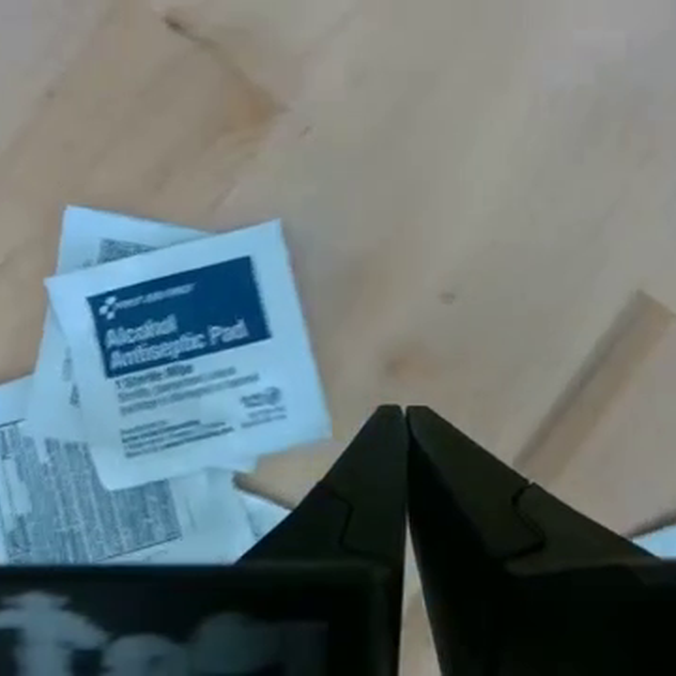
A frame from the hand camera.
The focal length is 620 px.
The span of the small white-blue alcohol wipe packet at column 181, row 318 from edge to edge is 5.1 centimetres.
